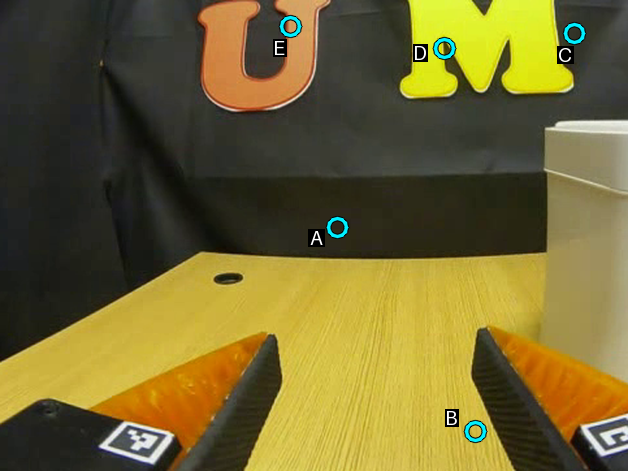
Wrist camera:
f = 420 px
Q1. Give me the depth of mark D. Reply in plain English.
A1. 62.9 cm, roughly.

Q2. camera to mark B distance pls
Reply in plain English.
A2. Close to 29.4 cm.

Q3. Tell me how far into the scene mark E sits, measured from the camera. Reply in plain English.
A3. Looks like 71.1 cm.

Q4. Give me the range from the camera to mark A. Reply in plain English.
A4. 76.0 cm from the camera.

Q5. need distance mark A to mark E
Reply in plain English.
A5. About 45.0 cm, straight-line.

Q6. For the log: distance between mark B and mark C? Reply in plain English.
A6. That's roughly 71.8 cm.

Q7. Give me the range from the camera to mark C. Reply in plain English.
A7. About 54.3 cm from the camera.

